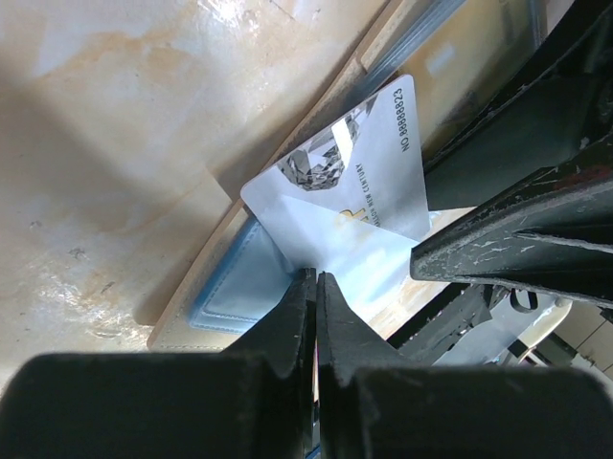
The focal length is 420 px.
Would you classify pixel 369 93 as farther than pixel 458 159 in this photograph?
No

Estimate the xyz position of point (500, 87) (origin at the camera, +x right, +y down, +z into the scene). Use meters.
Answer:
(0.074, -0.054, 0.155)

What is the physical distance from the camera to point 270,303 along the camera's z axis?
0.145 m

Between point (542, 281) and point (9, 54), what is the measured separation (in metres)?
0.147

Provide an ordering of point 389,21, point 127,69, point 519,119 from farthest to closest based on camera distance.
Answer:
1. point 519,119
2. point 389,21
3. point 127,69

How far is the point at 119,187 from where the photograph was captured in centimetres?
9.0

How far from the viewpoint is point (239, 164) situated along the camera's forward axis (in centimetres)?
10.7

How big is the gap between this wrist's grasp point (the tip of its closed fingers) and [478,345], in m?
0.388

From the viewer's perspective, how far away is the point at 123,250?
0.334 ft

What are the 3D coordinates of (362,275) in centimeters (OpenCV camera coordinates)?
(2.3, 1.9, 17.3)

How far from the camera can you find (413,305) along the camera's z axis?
0.893 ft

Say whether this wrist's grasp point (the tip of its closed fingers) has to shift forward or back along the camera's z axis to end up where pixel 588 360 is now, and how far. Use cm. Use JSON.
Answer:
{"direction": "forward", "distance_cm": 349.2}

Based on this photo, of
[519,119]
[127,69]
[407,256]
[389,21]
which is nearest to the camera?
[127,69]

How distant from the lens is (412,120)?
5.06 inches

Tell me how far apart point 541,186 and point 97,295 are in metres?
0.121

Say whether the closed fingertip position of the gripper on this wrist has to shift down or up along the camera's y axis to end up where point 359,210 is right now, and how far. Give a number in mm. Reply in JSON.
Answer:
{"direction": "up", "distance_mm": 26}

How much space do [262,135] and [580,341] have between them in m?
4.580

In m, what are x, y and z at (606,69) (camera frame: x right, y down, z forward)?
(0.091, -0.048, 0.122)

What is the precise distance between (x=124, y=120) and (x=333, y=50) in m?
0.052

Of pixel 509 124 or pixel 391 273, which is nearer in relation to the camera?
pixel 509 124

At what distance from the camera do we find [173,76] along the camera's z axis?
3.24 inches

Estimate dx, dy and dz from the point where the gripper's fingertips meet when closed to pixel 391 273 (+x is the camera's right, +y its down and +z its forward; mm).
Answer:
(35, 1, 36)

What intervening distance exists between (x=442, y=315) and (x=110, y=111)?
0.306 meters

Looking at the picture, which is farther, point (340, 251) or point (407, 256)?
point (407, 256)

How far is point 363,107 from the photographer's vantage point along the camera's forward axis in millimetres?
113

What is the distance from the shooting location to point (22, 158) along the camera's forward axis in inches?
2.95
